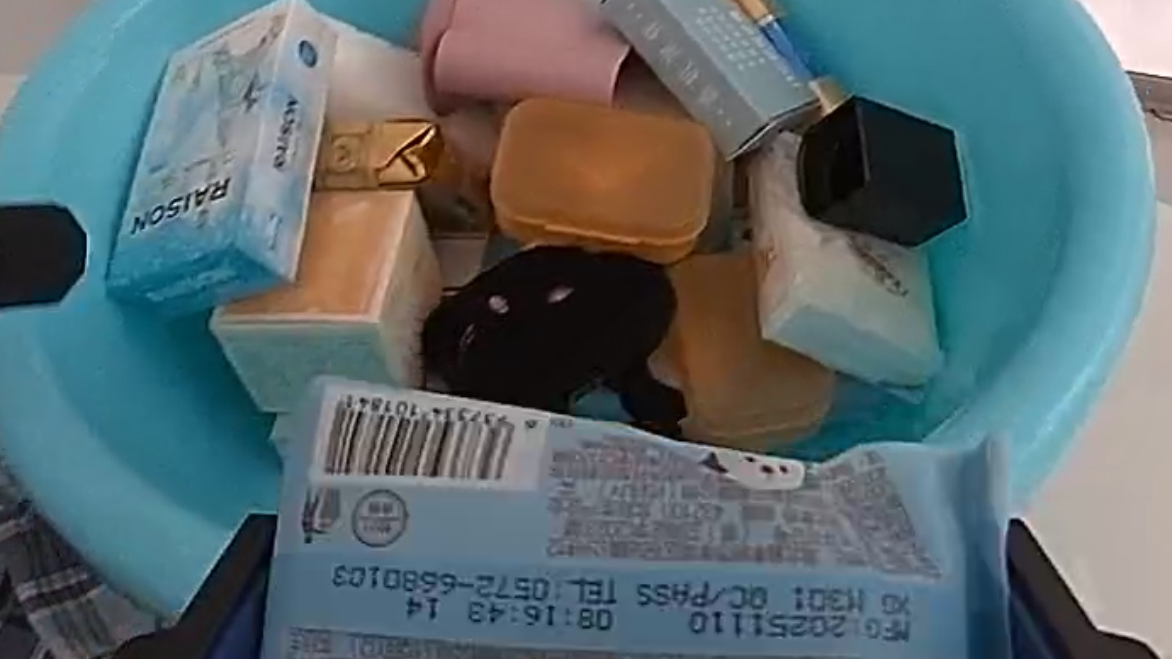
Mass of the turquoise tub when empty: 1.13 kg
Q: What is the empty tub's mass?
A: The empty tub's mass is 1.13 kg.
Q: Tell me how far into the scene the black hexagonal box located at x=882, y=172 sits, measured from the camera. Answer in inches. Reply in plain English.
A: I'd say 11.2 inches.
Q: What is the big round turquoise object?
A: It is a plastic tub or basin.
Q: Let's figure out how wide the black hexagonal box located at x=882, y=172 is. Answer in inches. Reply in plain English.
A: Somewhere near 2.0 inches.
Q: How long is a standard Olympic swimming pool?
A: 50 metres
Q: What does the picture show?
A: A gripper holds a light blue printed packet over a turquoise tub filled with small boxes, packets and other items.
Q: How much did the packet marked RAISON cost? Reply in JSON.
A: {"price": null, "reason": "The price can't be told from the photo."}
